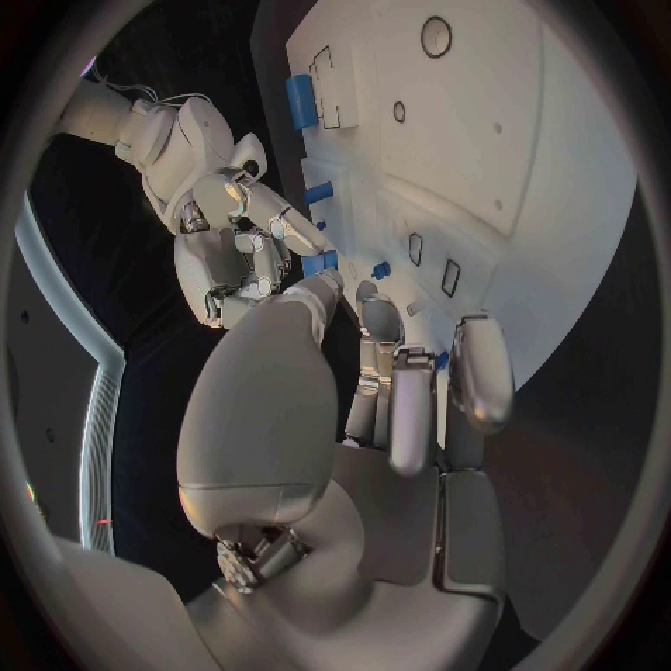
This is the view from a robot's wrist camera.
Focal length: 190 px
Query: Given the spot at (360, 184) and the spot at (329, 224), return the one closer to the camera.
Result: The spot at (360, 184).
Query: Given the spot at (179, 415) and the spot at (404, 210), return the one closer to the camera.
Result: The spot at (404, 210).
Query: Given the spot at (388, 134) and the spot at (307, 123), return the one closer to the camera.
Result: The spot at (388, 134).
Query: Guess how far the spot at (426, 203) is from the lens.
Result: 121 millimeters.
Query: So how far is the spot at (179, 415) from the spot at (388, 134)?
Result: 1220 millimeters.
